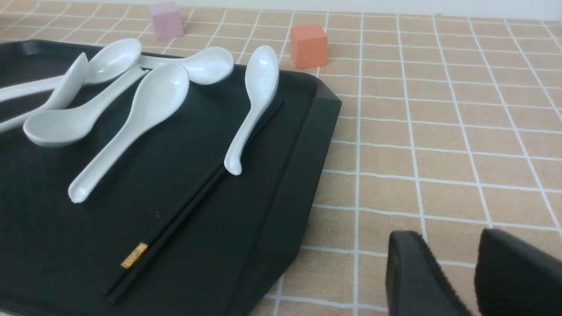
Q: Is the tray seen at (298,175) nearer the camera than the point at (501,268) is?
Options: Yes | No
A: No
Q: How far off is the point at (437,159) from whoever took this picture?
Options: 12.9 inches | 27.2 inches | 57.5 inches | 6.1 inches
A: 12.9 inches
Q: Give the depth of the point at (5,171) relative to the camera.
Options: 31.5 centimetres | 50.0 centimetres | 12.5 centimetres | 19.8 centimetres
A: 31.5 centimetres
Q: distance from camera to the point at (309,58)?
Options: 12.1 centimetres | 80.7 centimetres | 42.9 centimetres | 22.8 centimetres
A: 42.9 centimetres
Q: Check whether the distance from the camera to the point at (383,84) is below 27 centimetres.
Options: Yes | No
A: No
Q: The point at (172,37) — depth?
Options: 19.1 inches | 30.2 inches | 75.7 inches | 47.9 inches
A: 19.1 inches
